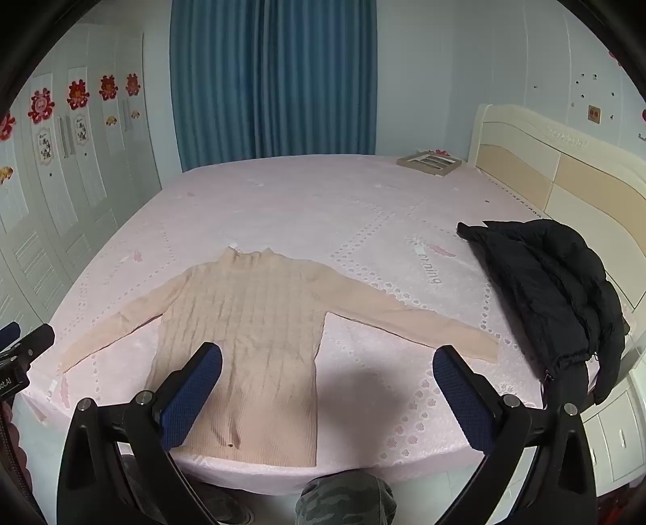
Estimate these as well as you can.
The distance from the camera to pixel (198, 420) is 31 cm.
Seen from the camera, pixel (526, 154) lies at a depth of 99 cm.
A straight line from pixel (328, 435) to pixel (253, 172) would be 136 cm long.
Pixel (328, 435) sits 32 cm from the camera.
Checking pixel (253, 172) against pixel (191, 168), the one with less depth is pixel (253, 172).
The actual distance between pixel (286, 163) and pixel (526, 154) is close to 149 cm.
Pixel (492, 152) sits 130 cm from the camera.
